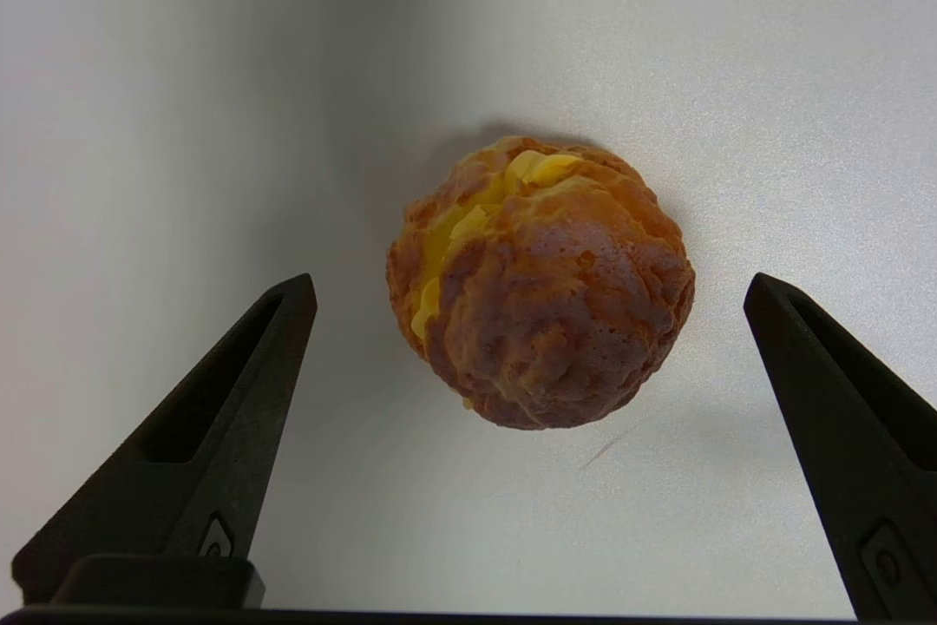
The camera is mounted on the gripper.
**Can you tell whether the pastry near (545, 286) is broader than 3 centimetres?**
yes

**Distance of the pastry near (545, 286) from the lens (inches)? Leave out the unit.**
4.6

